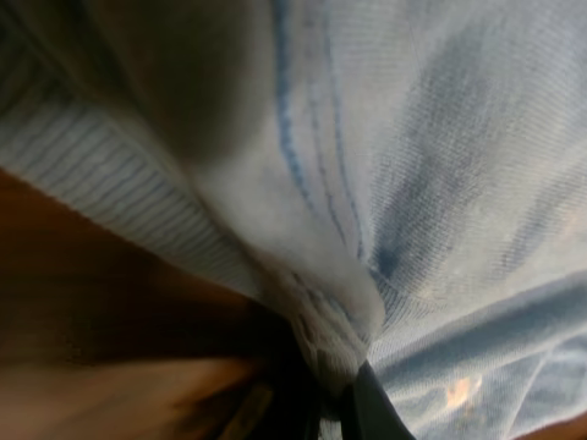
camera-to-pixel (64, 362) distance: 0.083 metres
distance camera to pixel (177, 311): 0.091 metres
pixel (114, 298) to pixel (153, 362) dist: 0.018 metres
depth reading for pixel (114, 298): 0.085 metres
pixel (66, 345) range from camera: 0.083 metres
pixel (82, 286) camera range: 0.082 metres
